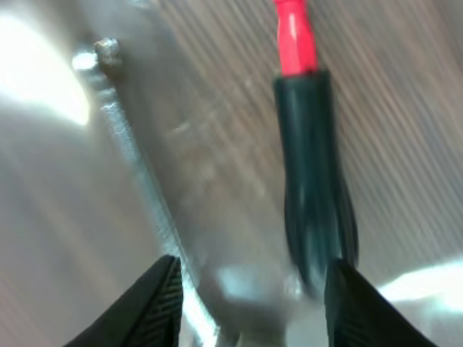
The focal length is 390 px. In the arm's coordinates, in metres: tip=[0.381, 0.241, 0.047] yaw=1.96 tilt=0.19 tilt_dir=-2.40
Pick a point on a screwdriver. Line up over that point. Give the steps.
Screwdriver: pixel (321, 225)
Spot straight below the gripper: (263, 193)
Gap right in the image: about 0.019 m
Gap up in the image: about -0.004 m
Image right, in the arm's axes = (cos(yaw), sin(yaw)) = (cos(1.96), sin(1.96)) = (-0.379, 0.925)
Image up, in the arm's axes = (-sin(yaw), cos(yaw)) = (-0.925, -0.379)
Move = gap right * image right + gap up * image up = 0.019 * (-0.379, 0.925) + (-0.004) * (-0.925, -0.379) = (-0.004, 0.019) m
Target = tip + move = (0.381, 0.241) + (-0.004, 0.019) = (0.377, 0.260) m
Length of the move = sqrt((-0.004)^2 + 0.019^2) = 0.019 m
Lined up before moving (within 0.02 m)? 0.019 < 0.02, so yes
